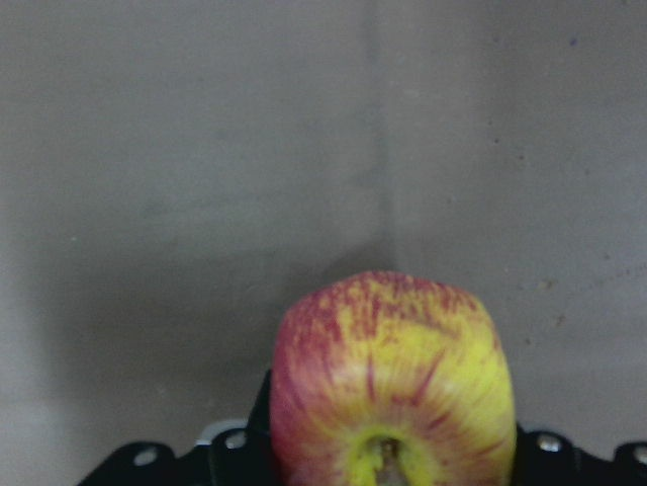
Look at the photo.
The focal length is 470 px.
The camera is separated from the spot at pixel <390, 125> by 0.15 m.
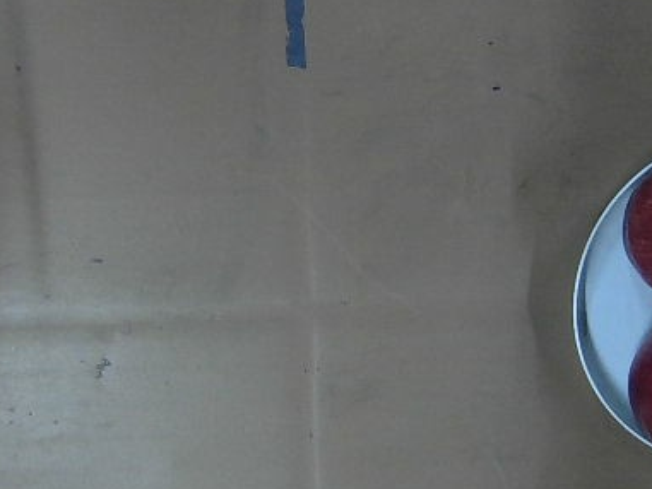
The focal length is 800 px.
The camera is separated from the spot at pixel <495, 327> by 0.45 m.
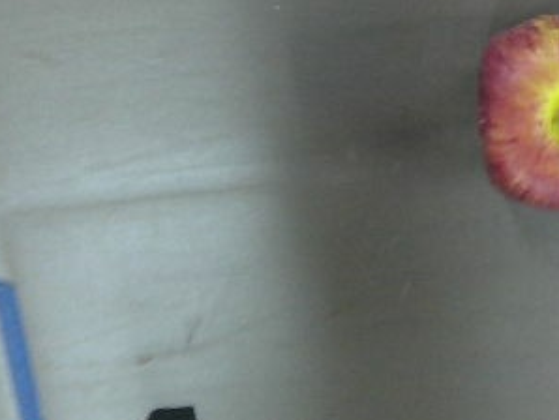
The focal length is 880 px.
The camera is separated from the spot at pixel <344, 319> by 0.35 m.
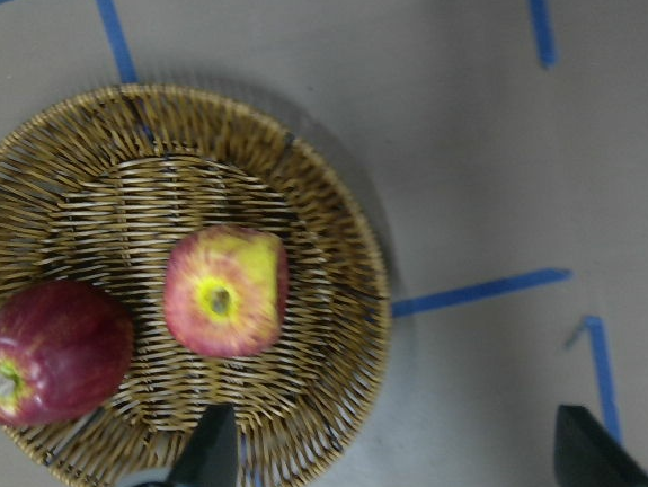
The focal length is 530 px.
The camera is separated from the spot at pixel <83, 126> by 0.29 m.
